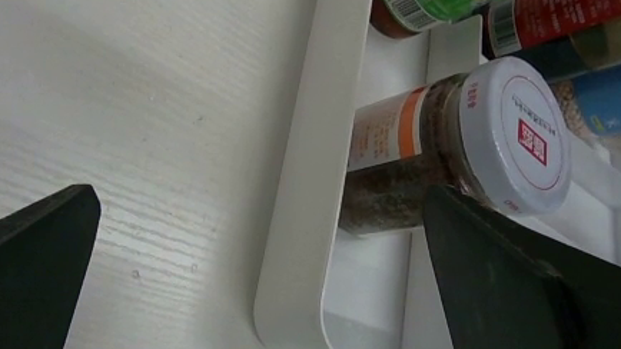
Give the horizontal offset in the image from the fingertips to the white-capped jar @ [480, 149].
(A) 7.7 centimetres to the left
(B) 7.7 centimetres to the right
(B)
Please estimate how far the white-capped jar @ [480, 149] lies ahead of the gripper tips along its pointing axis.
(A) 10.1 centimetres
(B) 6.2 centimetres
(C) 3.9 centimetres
(C)
